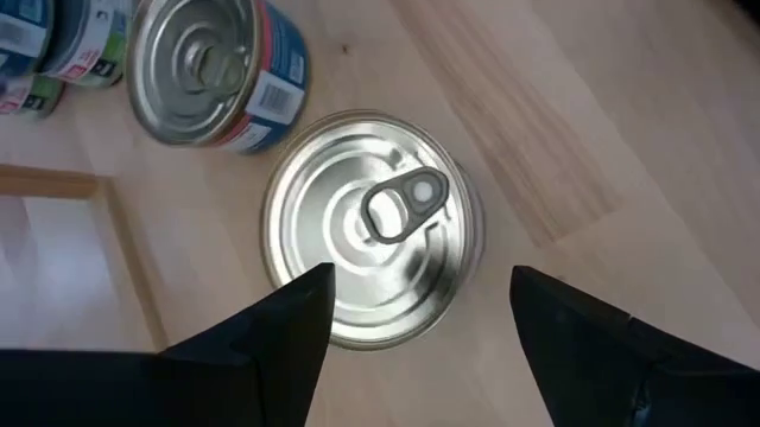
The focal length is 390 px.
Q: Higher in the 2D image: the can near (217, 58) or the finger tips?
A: the can near (217, 58)
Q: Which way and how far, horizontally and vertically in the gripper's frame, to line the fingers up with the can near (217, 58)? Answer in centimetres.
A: 8.4 centimetres to the left / 6.4 centimetres up
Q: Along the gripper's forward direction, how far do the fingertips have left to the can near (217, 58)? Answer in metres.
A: 0.086 metres
